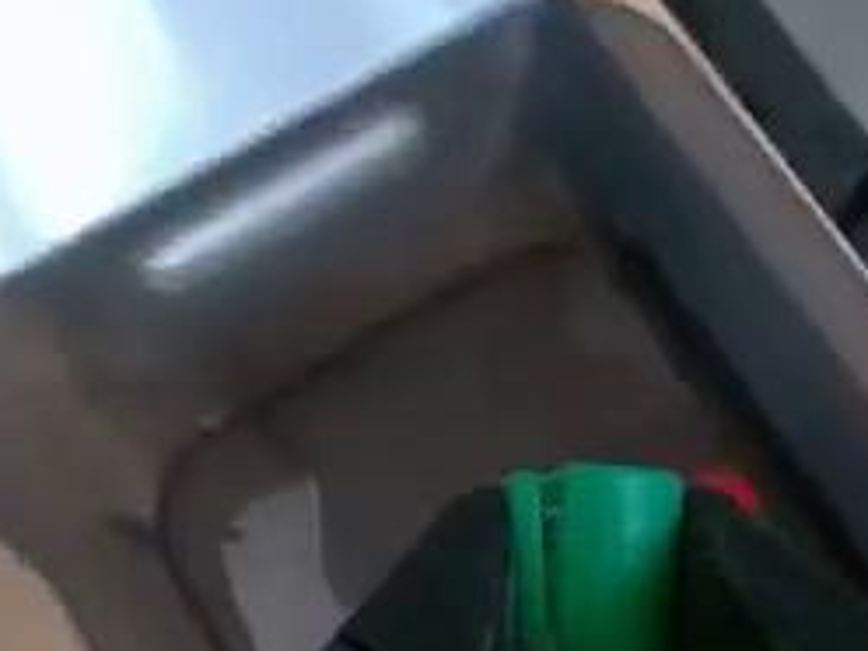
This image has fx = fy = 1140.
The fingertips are fourteen centimetres off the tabletop.
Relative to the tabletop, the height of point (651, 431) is zero centimetres.
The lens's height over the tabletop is twenty-five centimetres.
